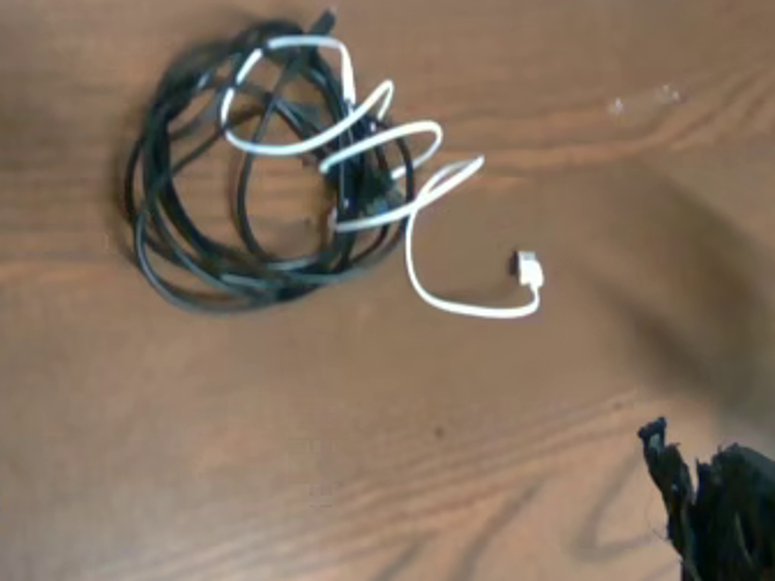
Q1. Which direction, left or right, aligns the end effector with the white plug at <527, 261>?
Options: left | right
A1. right

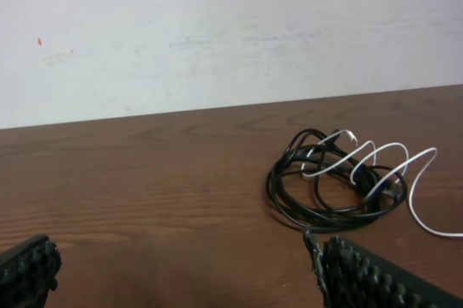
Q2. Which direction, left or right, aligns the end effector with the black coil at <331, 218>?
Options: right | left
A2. right

